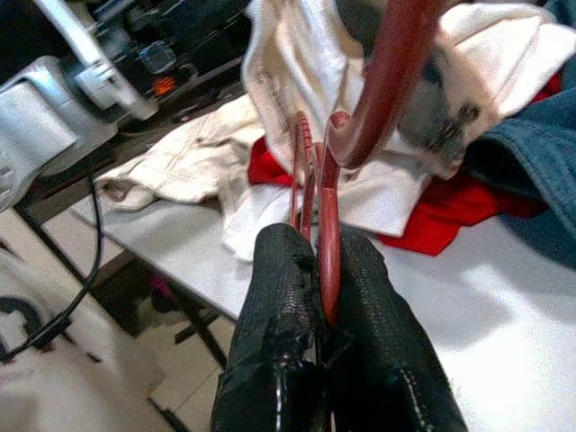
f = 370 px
Prompt: How far into the scene is the spot at (73, 142), counting from the camera? Answer in a sentence.
Response: The spot at (73, 142) lies at roughly 21.3 cm from the camera.

Prompt: The spot at (113, 61) and the spot at (500, 390): which is further from the camera? Answer in a sentence.
Response: Given the spot at (113, 61) and the spot at (500, 390), the farther one from the lens is the spot at (113, 61).

Prompt: the depth at the spot at (559, 256)? Answer in a sentence.
Response: The camera is separated from the spot at (559, 256) by 20.2 cm.

Prompt: Checking: how far is the spot at (206, 229) from my camera right now? Answer in a sentence.
Response: Measured from the camera, the spot at (206, 229) is 34.3 cm away.

Prompt: Give me the range from the camera to the spot at (106, 103). Answer in a sentence.
Response: Judging by eye, the spot at (106, 103) is 20.7 cm from the camera.

Prompt: What's the camera depth reading for the spot at (51, 128)? Answer in a sentence.
Response: The spot at (51, 128) appears at a camera distance of 20.4 cm.

